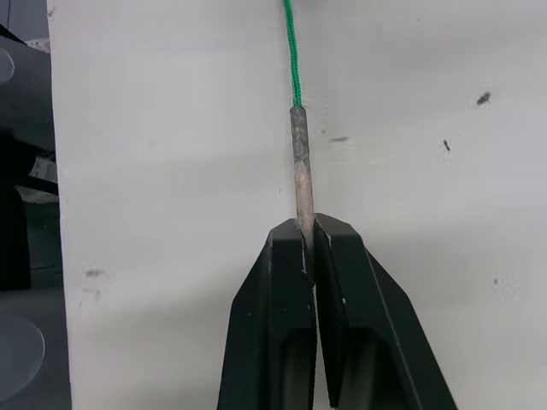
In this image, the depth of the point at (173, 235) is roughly 0.113 m.
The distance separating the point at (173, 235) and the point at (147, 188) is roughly 0.020 m.
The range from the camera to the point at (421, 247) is 0.111 m.
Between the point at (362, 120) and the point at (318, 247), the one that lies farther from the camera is the point at (362, 120).
